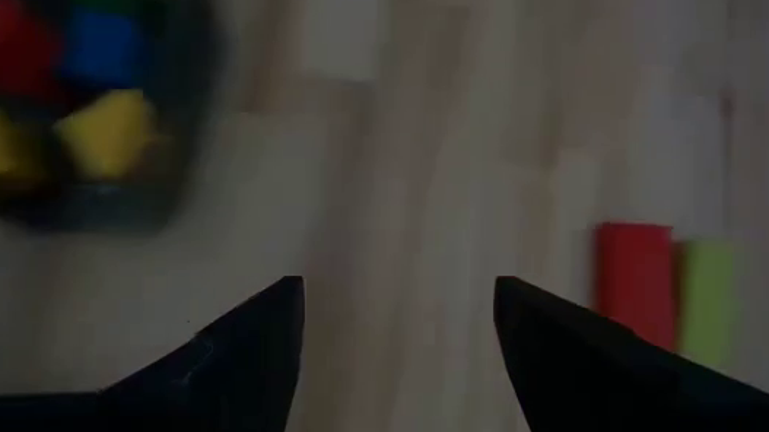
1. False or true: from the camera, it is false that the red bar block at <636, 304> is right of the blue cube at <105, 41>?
False.
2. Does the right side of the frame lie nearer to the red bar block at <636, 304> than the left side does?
Yes.
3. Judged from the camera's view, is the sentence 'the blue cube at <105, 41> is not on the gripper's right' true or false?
True.
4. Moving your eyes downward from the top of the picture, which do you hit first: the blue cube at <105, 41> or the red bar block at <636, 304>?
The blue cube.
